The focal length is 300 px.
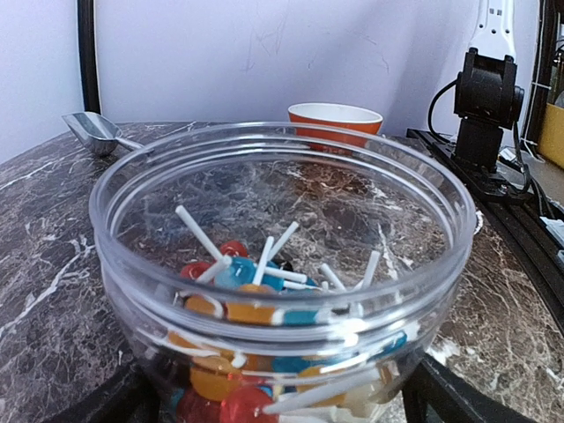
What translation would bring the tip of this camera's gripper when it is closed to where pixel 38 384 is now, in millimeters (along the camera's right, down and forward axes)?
(-115, 28, 5)

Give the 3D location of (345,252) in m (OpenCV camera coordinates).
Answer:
(0.049, 0.027, 0.204)

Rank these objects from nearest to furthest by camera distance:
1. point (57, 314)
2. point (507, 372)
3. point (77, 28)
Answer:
point (507, 372) → point (57, 314) → point (77, 28)

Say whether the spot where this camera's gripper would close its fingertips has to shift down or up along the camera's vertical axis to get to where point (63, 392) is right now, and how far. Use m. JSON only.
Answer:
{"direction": "down", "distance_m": 0.028}

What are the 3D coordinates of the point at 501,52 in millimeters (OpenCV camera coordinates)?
(269, -190, 252)

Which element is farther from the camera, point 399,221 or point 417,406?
point 399,221

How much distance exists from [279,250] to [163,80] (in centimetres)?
55.1

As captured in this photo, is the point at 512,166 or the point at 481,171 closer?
the point at 481,171

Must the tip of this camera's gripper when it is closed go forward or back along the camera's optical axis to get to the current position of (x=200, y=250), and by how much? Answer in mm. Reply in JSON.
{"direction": "forward", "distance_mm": 110}

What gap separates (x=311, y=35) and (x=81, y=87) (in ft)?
1.774

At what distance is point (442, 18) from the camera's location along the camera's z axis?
42.5 centimetres

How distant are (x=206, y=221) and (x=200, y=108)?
17.56 inches

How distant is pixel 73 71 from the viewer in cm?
54.2

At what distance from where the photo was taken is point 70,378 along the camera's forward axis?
0.345 ft

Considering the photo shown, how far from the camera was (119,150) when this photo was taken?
0.391 meters

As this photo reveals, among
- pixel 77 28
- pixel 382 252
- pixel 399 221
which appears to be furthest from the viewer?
pixel 77 28

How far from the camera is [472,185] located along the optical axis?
296mm

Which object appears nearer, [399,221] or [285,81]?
[399,221]

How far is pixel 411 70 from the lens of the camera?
49.0 centimetres

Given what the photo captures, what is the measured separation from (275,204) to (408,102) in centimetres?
42.1

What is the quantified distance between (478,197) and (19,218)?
1.575 feet

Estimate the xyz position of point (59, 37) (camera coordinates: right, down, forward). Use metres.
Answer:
(-0.472, -0.385, 0.467)

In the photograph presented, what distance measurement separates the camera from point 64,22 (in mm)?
468

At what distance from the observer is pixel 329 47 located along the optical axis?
0.501m

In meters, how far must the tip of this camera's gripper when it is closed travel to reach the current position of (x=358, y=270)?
0.109

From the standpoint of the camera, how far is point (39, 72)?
1.453 feet

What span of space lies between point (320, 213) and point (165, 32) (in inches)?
21.56
